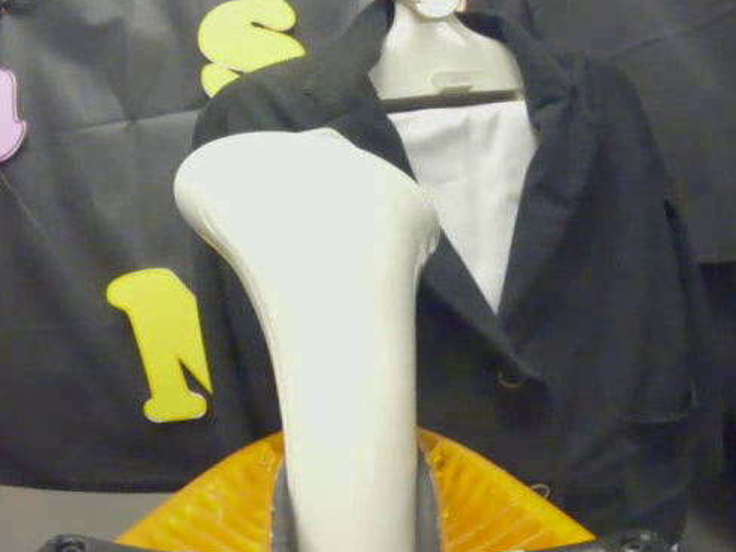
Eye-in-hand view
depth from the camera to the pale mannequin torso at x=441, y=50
372 millimeters
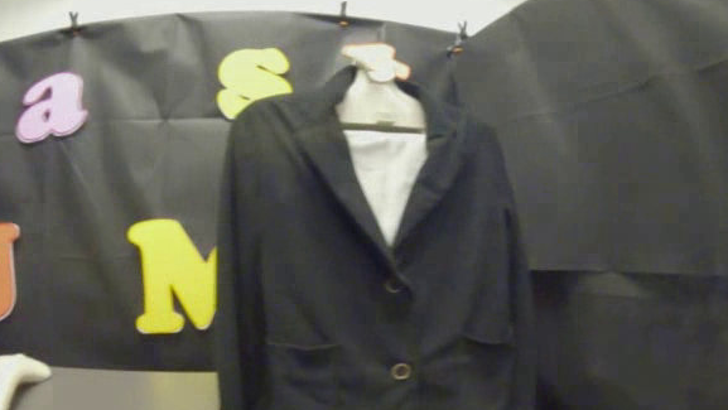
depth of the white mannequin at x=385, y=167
556 millimeters
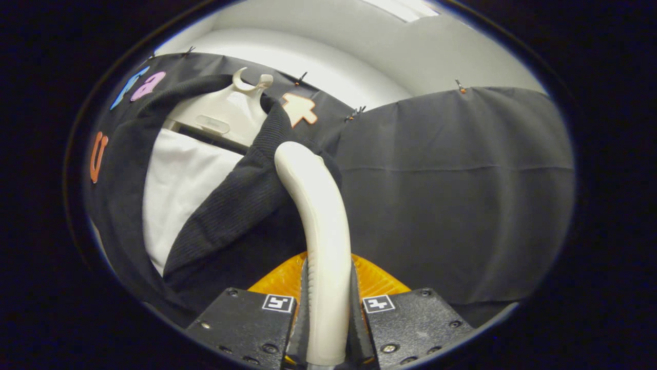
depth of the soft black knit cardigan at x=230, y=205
112 millimeters
